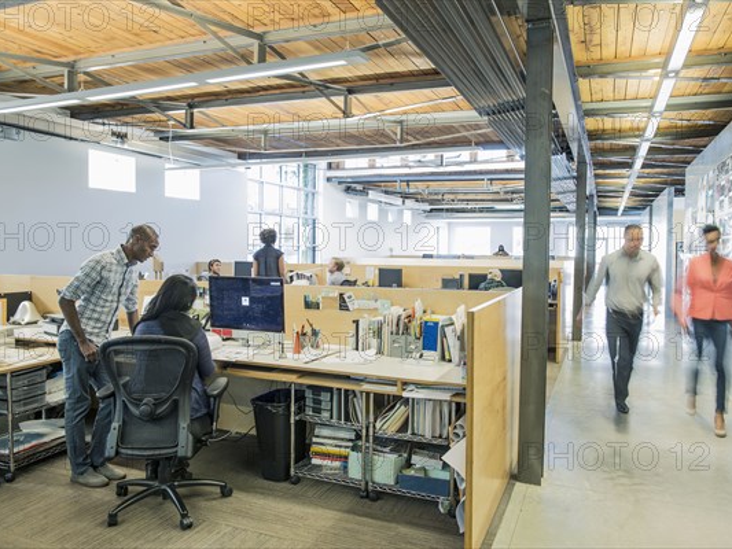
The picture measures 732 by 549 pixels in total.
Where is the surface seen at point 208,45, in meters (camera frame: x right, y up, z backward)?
(-1.32, 1.91, -4.57)

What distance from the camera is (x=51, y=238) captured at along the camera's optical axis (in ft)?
23.2

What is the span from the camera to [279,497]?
10.1 ft

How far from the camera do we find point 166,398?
2.73 meters

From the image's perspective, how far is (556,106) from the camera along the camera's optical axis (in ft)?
14.4

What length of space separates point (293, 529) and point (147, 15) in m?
3.66

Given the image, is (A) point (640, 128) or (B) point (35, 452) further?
(A) point (640, 128)

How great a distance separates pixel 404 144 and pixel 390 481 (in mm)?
5089

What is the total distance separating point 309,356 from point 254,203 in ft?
27.3

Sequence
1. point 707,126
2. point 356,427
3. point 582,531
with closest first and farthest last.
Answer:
point 582,531 → point 356,427 → point 707,126

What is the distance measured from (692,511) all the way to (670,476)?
1.45 feet

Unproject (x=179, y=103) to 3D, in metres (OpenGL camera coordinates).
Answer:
(-2.19, 2.01, -6.41)

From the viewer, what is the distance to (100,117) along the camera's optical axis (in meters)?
6.89

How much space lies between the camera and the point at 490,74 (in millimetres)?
3218

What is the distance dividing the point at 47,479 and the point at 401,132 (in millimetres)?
5238

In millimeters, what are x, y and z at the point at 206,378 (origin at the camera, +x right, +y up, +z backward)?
(-853, -556, -2925)

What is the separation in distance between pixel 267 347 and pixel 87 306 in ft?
3.73

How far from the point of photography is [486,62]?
2999 millimetres

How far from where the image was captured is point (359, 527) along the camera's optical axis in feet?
9.06

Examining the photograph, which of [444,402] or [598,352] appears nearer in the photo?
[444,402]

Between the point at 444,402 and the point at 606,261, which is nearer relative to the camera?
the point at 444,402

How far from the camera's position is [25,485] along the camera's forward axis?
3.26 meters

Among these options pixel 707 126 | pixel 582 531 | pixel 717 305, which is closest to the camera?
pixel 582 531
